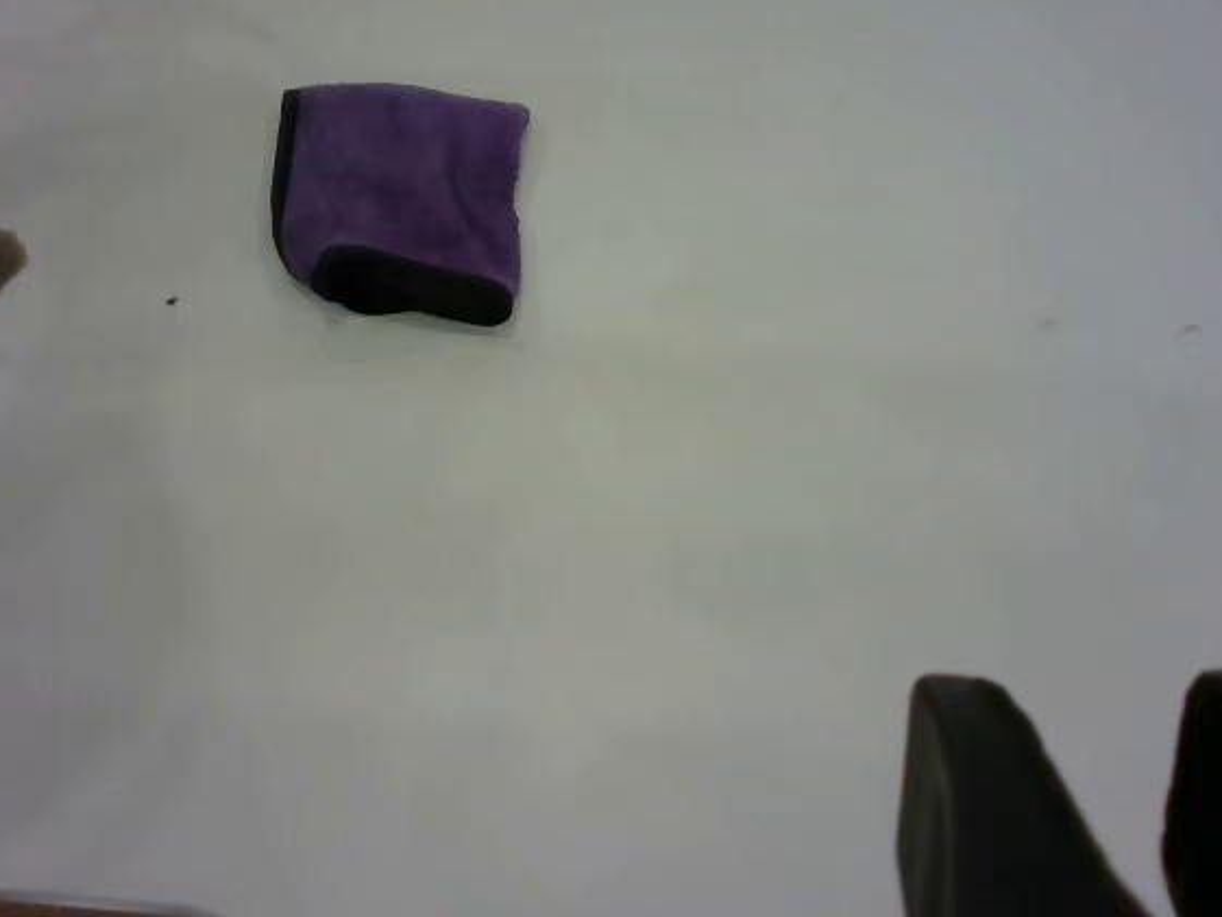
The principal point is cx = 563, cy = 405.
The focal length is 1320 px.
Report x, y, z in cm for the purple microfibre rag, relative to the camera, with axes x right, y up, z forward.
(-7.5, 8.6, 58.4)
